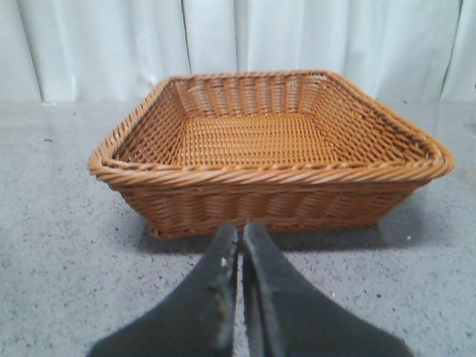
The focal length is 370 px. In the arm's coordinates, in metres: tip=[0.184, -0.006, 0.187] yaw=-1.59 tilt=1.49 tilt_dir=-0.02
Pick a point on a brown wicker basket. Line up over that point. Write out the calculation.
Brown wicker basket: at (268, 175)
Going straight down, the gripper lands: below the picture
Error right in the picture: about 0.019 m
Error up in the picture: about 0.103 m
Picture right, in the arm's axes = (cos(yaw), sin(yaw)) = (cos(-1.59), sin(-1.59)) = (-0.019, -1.000)
Picture up, in the arm's axes = (-sin(yaw), cos(yaw)) = (1.000, -0.019)
Move = error right * picture right + error up * picture up = 0.019 * (-0.019, -1.000) + 0.103 * (1.000, -0.019) = (0.103, -0.021) m
Target = tip + move = (0.184, -0.006) + (0.103, -0.021) = (0.287, -0.027) m
Distance to move = sqrt(0.103^2 + (-0.021)^2) = 0.105 m
Lined up before moving (within 0.02 m)? 0.105 >= 0.02, so no
